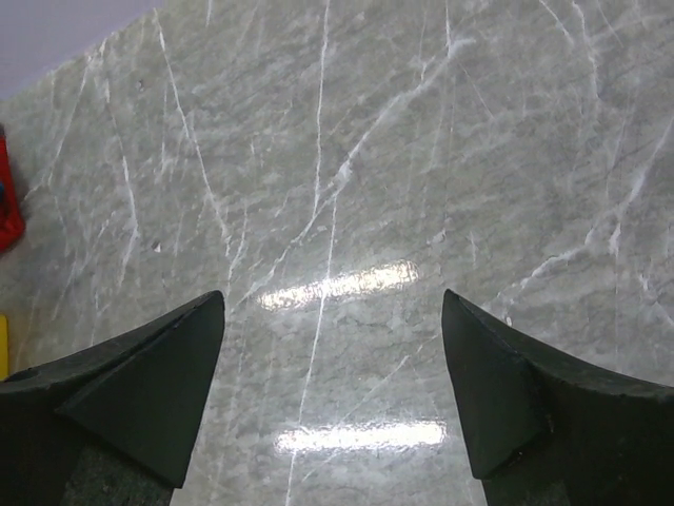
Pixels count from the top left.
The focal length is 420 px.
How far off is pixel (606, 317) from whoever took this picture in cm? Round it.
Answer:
28 cm
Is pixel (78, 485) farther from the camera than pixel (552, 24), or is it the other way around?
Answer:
pixel (552, 24)
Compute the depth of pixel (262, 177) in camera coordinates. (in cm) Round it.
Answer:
41 cm
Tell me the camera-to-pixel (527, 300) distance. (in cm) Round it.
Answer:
31 cm
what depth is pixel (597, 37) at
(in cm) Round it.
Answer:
30 cm
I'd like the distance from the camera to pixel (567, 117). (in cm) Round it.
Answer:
30 cm
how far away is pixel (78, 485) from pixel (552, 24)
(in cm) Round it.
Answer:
38 cm
